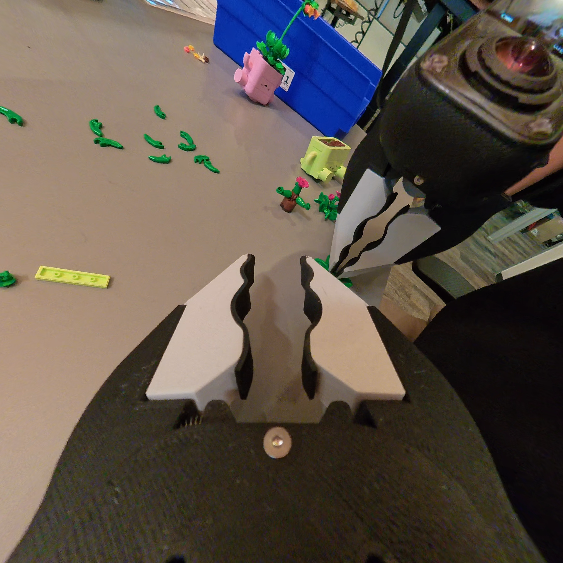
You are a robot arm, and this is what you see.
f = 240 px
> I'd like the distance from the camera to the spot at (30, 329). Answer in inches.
4.6 inches
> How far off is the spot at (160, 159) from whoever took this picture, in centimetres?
21.3 centimetres
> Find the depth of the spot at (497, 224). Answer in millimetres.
3817 millimetres
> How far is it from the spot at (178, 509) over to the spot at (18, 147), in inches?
9.4 inches
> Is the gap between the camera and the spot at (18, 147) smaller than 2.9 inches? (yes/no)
no
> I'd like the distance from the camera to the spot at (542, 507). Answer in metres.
0.130 metres
